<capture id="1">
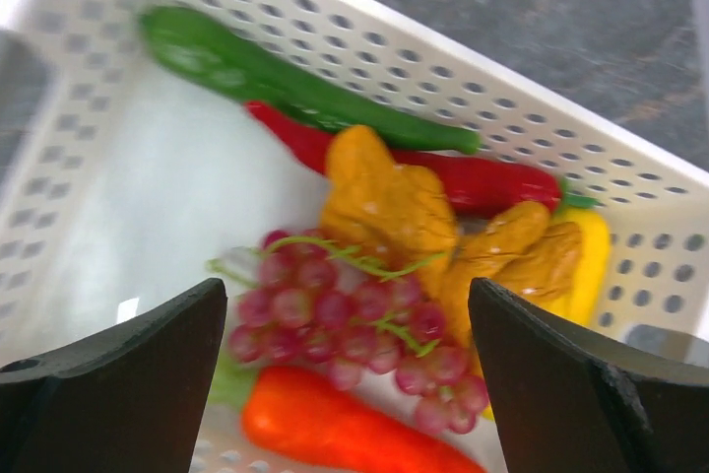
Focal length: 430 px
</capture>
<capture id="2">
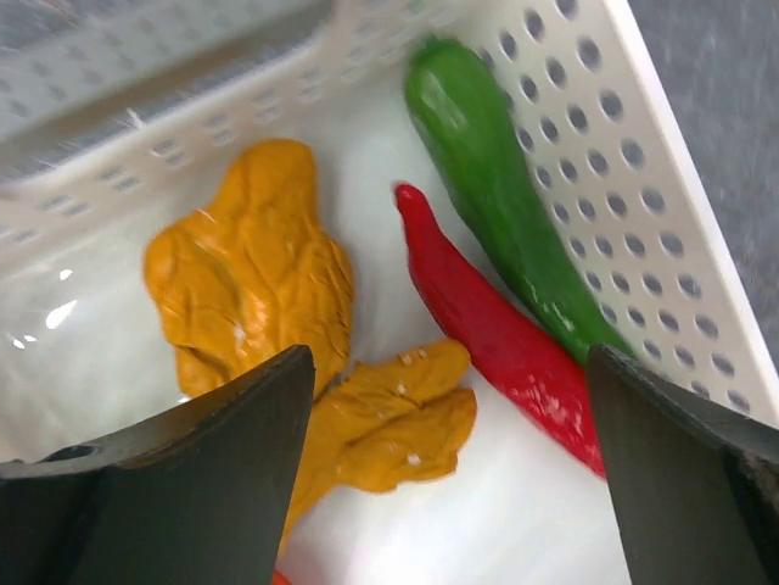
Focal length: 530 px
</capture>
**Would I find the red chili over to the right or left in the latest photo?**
right

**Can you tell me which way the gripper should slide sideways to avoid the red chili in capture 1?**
left

